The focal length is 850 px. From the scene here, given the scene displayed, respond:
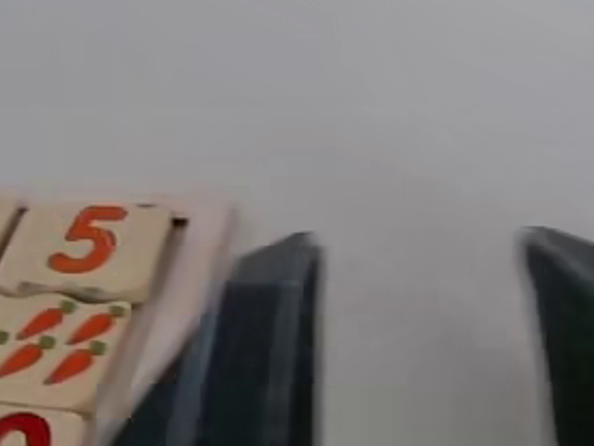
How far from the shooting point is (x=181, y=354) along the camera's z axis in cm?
7.6

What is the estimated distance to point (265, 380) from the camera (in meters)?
0.071

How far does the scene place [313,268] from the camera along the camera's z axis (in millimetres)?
94

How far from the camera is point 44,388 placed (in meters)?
0.166

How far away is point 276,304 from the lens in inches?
3.17

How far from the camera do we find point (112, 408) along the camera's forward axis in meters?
0.163

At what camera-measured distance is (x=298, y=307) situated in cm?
8.0
